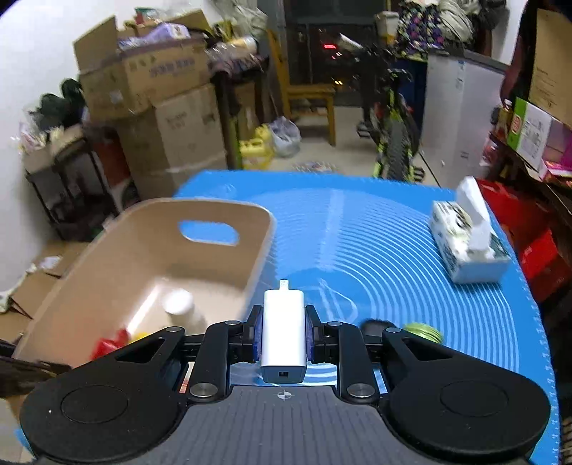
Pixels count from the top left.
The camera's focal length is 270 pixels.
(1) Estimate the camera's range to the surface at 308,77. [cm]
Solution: Roughly 254.2 cm from the viewpoint.
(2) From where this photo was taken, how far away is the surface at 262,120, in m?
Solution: It's roughly 1.704 m from the lens.
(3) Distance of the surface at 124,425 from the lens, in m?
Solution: Depth: 0.039 m.
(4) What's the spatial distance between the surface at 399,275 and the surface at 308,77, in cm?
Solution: Around 297.3 cm, point to point.
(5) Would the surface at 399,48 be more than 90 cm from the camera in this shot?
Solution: yes
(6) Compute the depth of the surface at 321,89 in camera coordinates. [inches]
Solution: Maybe 65.0 in.
